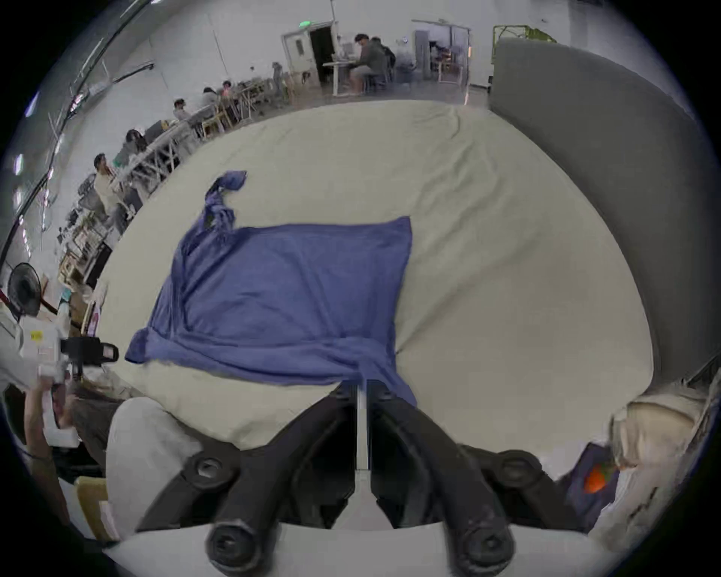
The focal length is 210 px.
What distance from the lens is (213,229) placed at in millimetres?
403

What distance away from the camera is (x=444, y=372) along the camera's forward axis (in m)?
0.23

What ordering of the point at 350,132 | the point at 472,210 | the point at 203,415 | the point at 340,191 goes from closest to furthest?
the point at 203,415, the point at 472,210, the point at 340,191, the point at 350,132

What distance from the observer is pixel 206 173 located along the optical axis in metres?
0.65

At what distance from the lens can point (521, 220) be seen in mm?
335

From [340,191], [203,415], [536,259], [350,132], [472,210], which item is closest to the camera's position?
[203,415]

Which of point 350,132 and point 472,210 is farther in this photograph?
point 350,132

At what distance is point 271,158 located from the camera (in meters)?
0.57

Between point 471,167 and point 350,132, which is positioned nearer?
point 471,167

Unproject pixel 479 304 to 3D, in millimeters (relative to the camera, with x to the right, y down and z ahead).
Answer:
(165, 22, 266)

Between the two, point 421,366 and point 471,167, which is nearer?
point 421,366

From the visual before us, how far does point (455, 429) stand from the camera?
197 millimetres

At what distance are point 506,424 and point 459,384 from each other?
3.47 inches

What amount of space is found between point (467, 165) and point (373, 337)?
494 mm

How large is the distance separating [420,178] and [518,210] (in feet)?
0.74

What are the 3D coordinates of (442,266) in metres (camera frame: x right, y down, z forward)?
(0.123, -0.034, 0.303)

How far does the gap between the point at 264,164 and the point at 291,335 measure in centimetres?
58.1

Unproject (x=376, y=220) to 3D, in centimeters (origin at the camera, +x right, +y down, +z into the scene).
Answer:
(2.8, -12.1, 36.5)

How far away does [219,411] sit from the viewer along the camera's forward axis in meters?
0.23

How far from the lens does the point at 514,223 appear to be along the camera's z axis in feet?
1.09

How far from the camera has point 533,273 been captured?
0.28 m

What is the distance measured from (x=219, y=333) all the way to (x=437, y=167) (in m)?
0.57

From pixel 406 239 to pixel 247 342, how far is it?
0.29 metres
